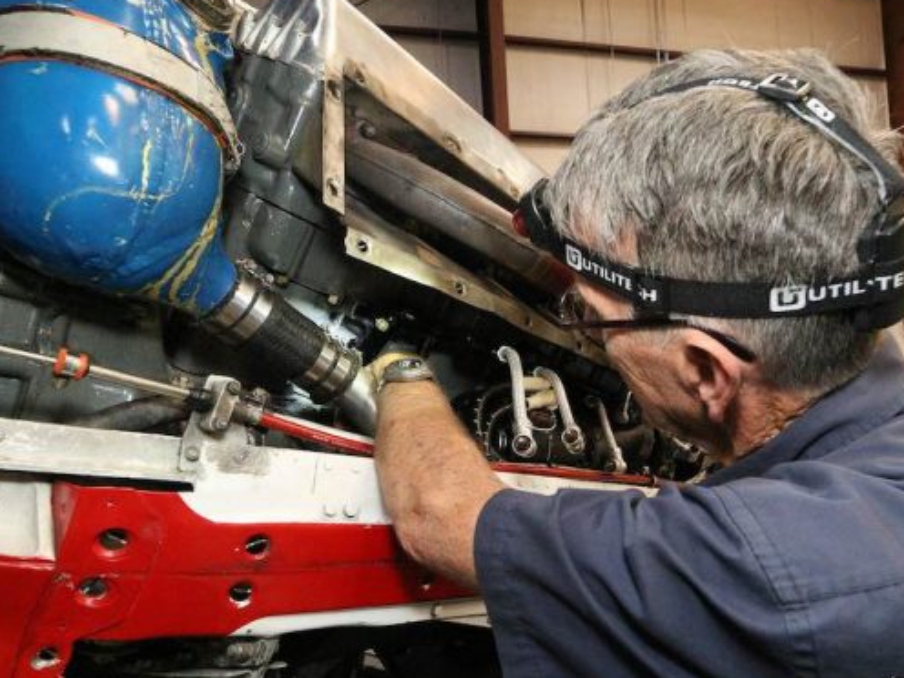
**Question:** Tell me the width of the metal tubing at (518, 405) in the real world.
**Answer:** Just about 1.4 cm.

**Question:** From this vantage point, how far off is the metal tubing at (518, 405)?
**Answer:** Looks like 87.5 cm.

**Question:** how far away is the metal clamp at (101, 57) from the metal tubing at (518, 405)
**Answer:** 51.8 cm

